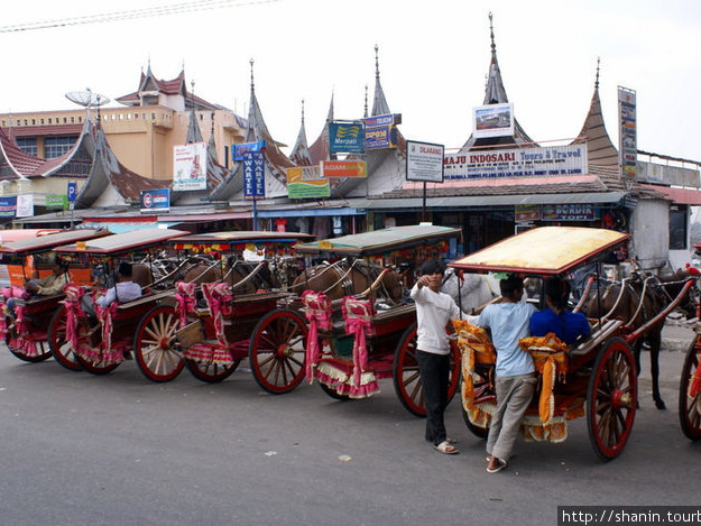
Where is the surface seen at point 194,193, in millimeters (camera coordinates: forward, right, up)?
(25184, -5929, 2646)

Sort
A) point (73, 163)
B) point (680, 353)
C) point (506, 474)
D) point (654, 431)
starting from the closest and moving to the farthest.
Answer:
point (506, 474) < point (654, 431) < point (680, 353) < point (73, 163)

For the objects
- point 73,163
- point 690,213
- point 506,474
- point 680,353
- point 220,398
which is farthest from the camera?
point 73,163

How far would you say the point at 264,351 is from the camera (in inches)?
302

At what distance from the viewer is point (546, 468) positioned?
4.99m

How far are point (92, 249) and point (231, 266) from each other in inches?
70.0

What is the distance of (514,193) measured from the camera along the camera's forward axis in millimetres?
15653

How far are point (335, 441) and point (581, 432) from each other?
7.21 ft

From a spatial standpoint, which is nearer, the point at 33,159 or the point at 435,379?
the point at 435,379

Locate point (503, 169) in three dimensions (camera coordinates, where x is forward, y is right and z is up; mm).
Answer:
(16724, 3891, 2374)

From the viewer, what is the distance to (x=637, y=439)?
5651 millimetres

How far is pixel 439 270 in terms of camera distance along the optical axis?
18.1ft

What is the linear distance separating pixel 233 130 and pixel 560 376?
37.2 meters

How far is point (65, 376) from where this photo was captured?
29.0 ft

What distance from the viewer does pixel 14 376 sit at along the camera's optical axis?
8879 mm

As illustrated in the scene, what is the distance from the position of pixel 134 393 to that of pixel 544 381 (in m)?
5.04

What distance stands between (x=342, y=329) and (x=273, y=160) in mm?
16431

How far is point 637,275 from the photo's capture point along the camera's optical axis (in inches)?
277

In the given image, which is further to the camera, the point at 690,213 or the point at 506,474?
the point at 690,213

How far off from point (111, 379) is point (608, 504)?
642cm

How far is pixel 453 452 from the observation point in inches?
211

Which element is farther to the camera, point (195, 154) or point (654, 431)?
point (195, 154)

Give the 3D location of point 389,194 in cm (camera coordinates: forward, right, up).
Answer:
(1809, 108, 188)
